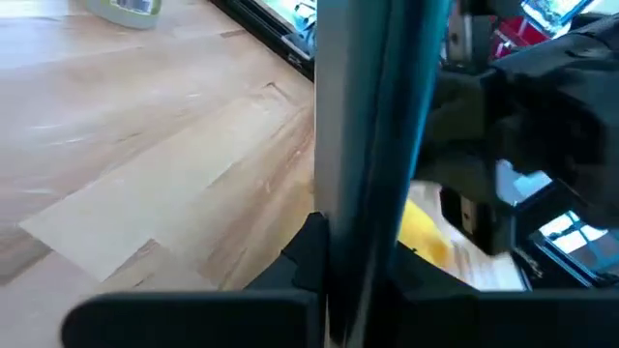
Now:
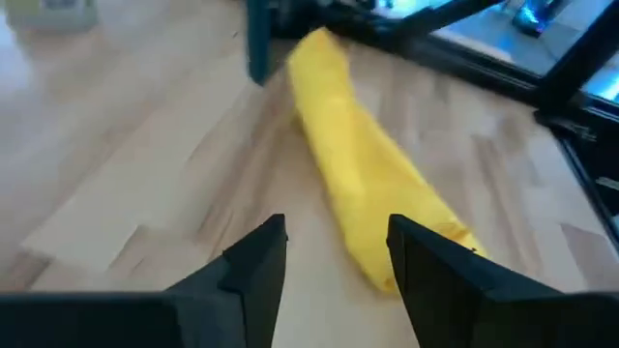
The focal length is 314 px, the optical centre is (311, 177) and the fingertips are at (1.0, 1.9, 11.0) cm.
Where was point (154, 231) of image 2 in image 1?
[163, 250]
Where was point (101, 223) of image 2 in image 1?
[111, 225]
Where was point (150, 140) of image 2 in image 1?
[176, 155]
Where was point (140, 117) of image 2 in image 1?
[171, 129]
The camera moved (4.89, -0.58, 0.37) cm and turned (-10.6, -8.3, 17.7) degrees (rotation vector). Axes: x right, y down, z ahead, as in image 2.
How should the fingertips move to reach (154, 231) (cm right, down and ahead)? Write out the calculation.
In image 1: (163, 250)
Lens distortion: small
With the camera's turn undone = (163, 250) rotated by (10.6, 8.3, -17.7) degrees = (237, 220)
Shift in x = 237 - 154 = 83 px
Pixels from centre = 237 - 311 = -74 px
Depth = (focal length * move right - pixels from centre * move ahead) / shift = (314 * 4.89 - (-74) * 0.37) / 83 = (1535.46 - (-27.38)) / 83 = 1562.84 / 83 = 18.8 cm
Right of the camera ~ -9.5 cm
Down from the camera ~ 3.3 cm
Offset = (right, down, depth) - fingertips = (-9.5, 3.3, 18.8) - (1.0, 1.9, 11.0) = (-10.5, 1.4, 7.8) cm
Between the fingers? no
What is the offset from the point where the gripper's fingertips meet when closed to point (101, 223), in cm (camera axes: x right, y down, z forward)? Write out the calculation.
In image 1: (111, 225)
Lens distortion: small
With the camera's turn undone = (111, 225) rotated by (10.6, 8.3, -17.7) degrees = (186, 212)
Shift in x = 186 - 101 = 85 px
Pixels from centre = 186 - 311 = -125 px
Depth = (focal length * move right - pixels from centre * move ahead) / shift = (314 * 4.89 - (-125) * 0.37) / 85 = (1535.46 - (-46.25)) / 85 = 1581.71 / 85 = 18.6 cm
Right of the camera ~ -12.6 cm
Down from the camera ~ 2.8 cm
Offset = (right, down, depth) - fingertips = (-12.6, 2.8, 18.6) - (1.0, 1.9, 11.0) = (-13.6, 0.9, 7.6) cm
Between the fingers? no
